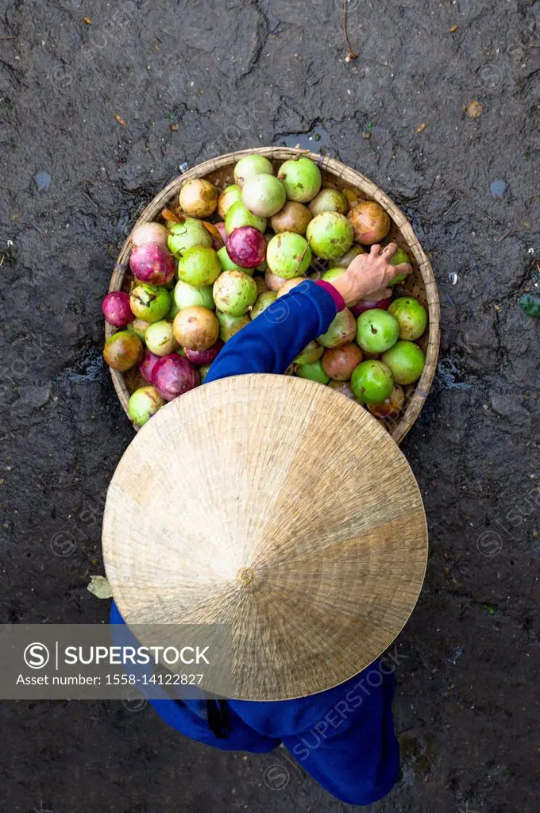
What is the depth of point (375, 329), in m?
2.350
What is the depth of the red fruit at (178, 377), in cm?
240.2
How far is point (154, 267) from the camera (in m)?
2.408
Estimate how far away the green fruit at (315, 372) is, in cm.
248.0
